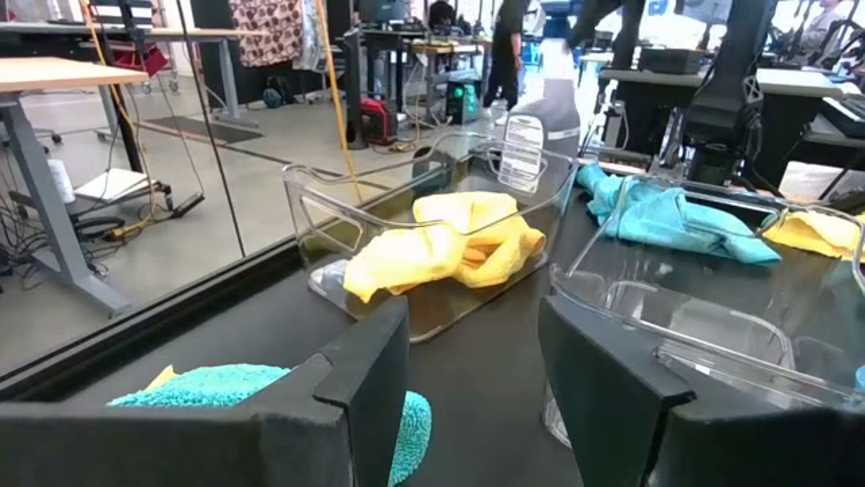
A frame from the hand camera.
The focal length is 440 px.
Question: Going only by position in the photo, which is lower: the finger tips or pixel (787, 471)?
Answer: pixel (787, 471)

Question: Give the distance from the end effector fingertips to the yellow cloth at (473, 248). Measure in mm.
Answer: 291

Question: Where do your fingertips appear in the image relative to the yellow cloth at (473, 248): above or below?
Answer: below

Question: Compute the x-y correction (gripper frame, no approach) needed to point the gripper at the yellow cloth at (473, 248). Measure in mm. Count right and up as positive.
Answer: [23, -81]

